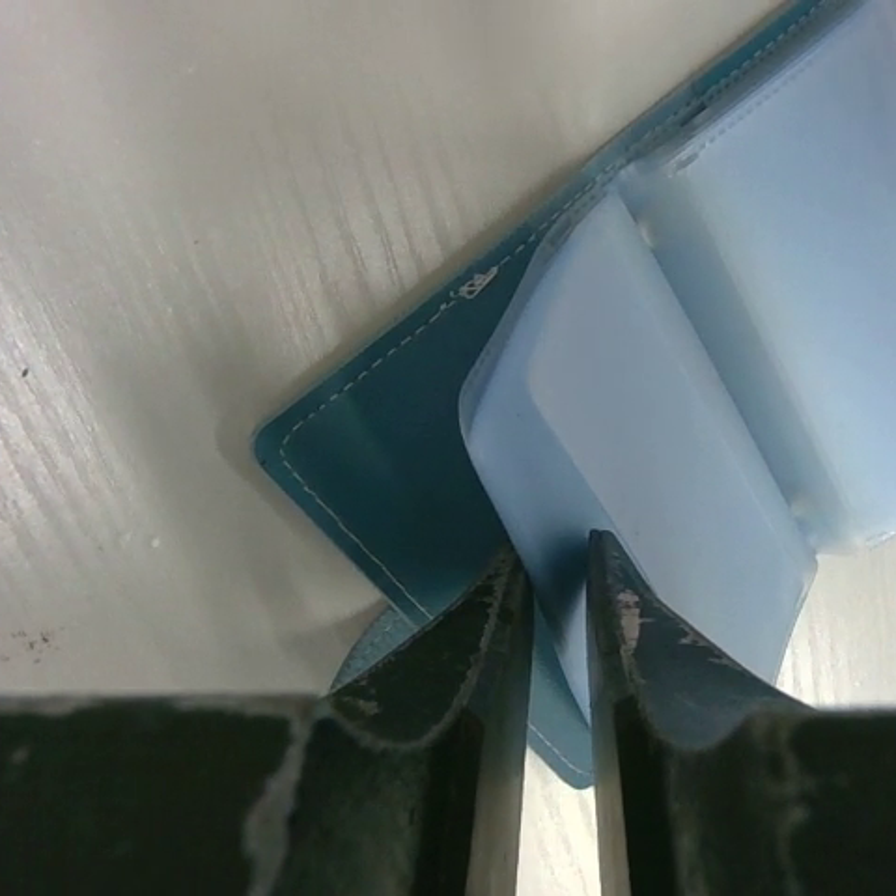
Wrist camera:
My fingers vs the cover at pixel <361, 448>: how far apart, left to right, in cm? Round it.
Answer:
3 to the left
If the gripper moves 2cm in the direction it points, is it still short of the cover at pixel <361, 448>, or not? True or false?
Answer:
False.
